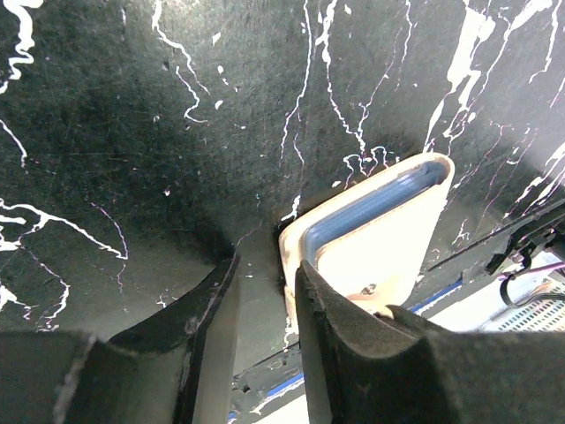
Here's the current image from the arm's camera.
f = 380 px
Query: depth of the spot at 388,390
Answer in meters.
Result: 0.04 m
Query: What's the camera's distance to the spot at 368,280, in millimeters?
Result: 194 mm
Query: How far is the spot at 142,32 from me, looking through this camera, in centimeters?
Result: 8 cm
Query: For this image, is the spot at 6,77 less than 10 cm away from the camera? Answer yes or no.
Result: Yes
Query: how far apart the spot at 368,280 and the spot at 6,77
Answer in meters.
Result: 0.17 m
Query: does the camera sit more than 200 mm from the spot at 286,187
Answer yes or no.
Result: No
